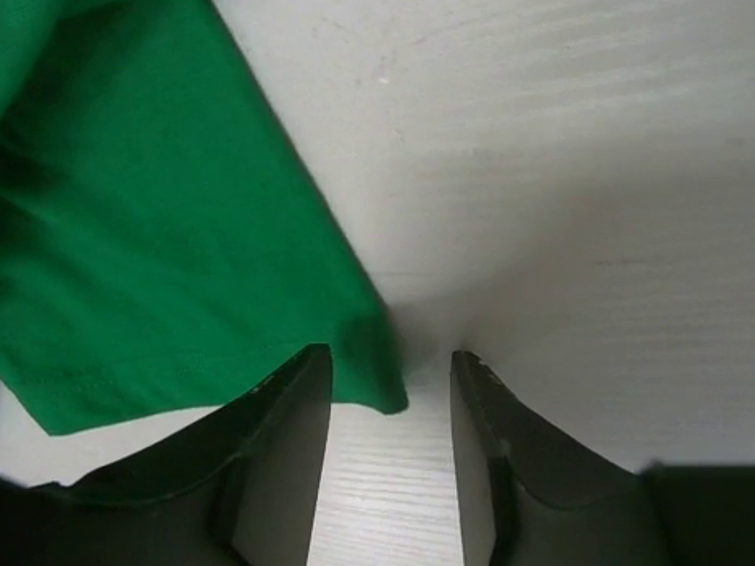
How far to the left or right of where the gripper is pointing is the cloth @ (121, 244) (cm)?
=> 7.6 centimeters left.
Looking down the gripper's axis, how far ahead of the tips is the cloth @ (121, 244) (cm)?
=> 4.0 centimeters.
